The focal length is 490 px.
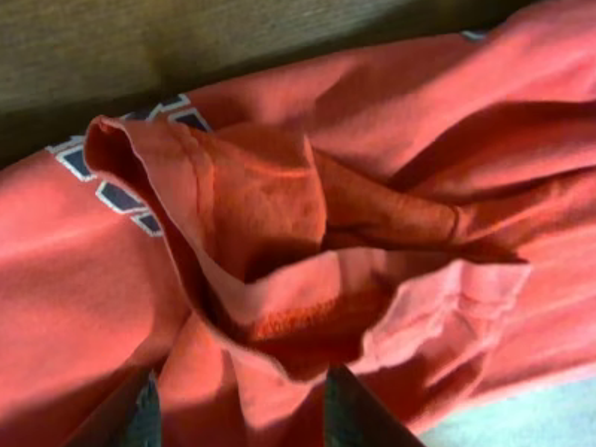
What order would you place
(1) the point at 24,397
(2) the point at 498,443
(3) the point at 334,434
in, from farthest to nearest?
(2) the point at 498,443, (1) the point at 24,397, (3) the point at 334,434

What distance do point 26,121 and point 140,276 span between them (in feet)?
0.21

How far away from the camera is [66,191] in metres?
0.14

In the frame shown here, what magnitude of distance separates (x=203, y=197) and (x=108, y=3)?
6.4 centimetres

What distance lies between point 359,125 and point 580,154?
3.06 inches

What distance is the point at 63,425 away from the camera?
0.18 metres

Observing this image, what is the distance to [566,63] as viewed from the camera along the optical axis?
0.16 metres

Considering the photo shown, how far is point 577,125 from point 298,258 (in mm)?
106

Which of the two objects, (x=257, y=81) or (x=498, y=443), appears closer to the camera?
(x=257, y=81)

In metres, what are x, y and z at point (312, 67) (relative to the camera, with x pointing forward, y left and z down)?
(0.152, -0.004, -0.048)

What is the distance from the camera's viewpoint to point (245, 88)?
14.9cm

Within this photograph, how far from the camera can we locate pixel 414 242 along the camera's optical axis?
16.5 cm

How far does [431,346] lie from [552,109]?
97mm

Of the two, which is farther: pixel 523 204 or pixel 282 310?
pixel 523 204

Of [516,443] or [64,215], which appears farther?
[516,443]

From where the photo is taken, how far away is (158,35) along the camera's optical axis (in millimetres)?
142

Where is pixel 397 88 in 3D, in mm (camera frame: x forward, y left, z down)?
(151, -30, -41)

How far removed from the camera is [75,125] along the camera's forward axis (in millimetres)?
148

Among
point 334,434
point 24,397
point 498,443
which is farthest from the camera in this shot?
point 498,443

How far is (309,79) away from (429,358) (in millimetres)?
121

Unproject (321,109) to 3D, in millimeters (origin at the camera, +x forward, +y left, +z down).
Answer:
(152, -7, -35)

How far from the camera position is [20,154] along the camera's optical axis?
14.7 cm

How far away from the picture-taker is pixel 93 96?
145mm
